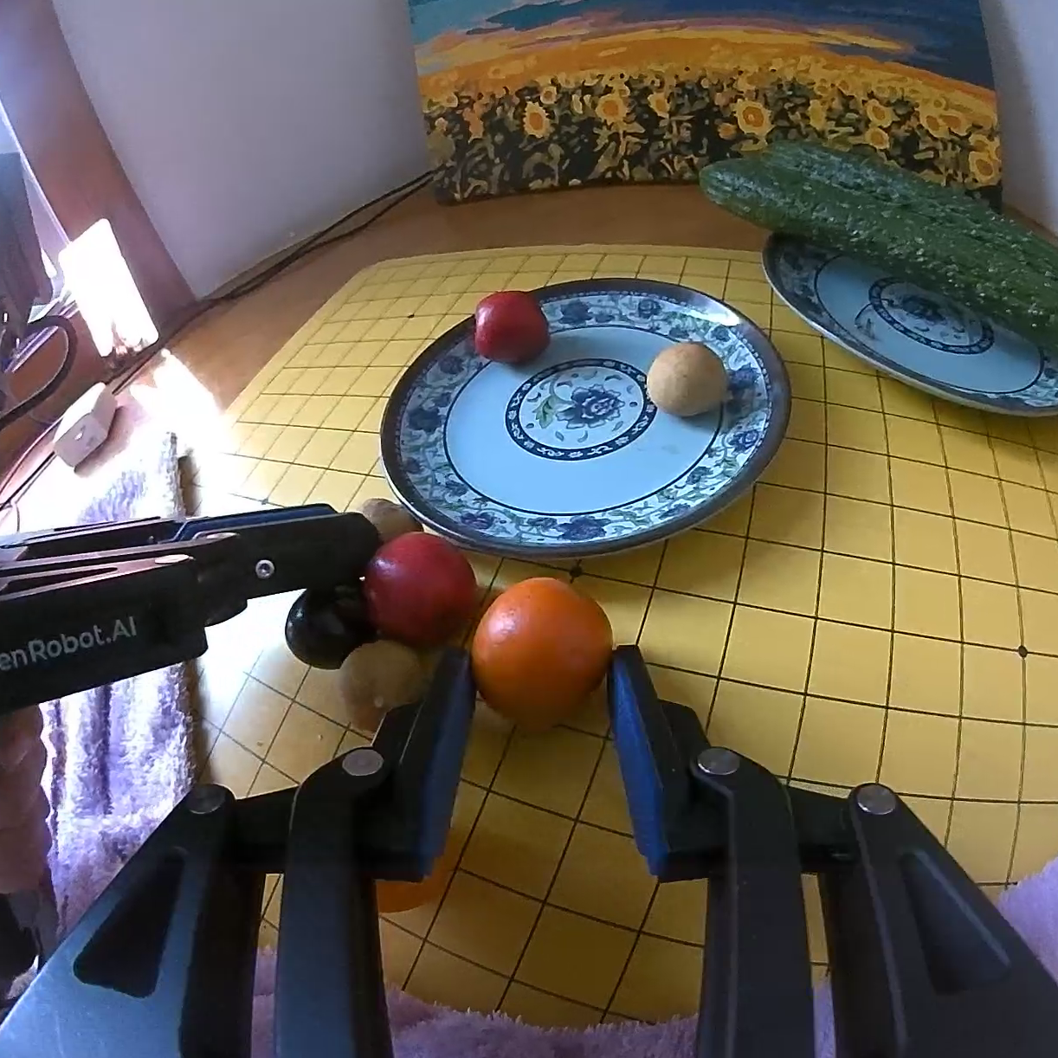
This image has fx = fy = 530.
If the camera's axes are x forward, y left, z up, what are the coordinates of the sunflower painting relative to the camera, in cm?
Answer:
(32.6, 1.0, 35.2)
